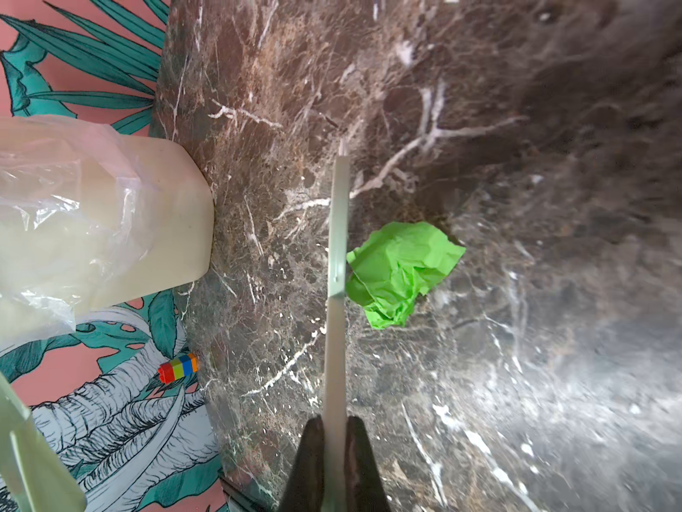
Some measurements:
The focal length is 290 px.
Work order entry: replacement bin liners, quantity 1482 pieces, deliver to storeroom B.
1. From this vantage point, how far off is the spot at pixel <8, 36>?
Roughly 40.1 centimetres.
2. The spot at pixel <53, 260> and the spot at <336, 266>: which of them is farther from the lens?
The spot at pixel <53, 260>.
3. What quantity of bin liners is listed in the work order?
1482 pieces
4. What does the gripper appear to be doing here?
It seems to be reaching for a crumpled piece of green paper, perhaps to pick it up and throw it away.
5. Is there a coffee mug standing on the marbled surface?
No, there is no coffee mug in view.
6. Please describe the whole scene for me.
A gripper reaches over a brown marbled surface with white veins, close to a crumpled bright green piece of paper. To the left is a cream-coloured container with clear plastic over it, and a small striped stack of coloured blocks. Behind them is a pink surface patterned with teal leaves and black-and-white drawing.
